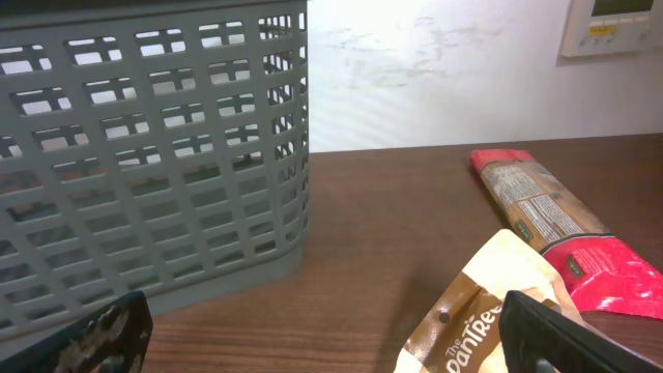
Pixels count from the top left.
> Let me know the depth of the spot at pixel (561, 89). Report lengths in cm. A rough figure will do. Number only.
55
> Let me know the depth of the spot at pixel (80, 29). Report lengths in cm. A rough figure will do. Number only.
18
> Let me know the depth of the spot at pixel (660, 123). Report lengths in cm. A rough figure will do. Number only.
57
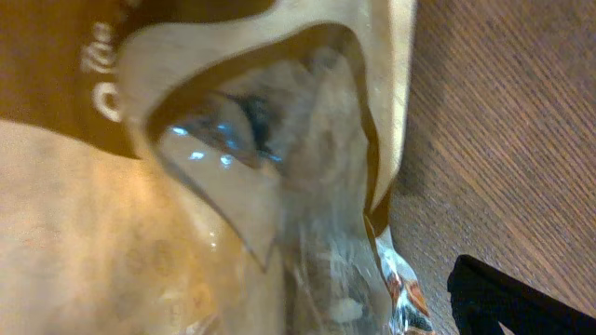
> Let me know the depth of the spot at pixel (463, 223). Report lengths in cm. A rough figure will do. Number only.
12
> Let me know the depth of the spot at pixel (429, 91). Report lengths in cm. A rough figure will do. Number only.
11
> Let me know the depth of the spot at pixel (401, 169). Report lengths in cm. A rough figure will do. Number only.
11
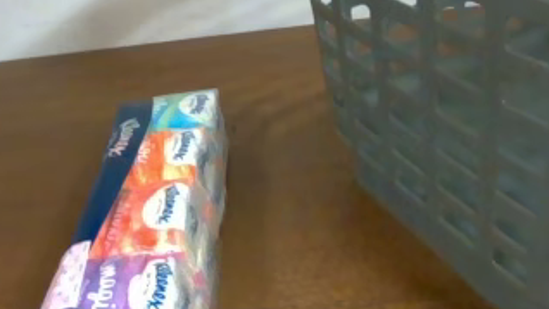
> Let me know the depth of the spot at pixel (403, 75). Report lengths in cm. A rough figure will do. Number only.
27
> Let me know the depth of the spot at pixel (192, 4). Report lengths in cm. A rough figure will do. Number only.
59
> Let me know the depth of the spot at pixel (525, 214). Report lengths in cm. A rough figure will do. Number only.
23
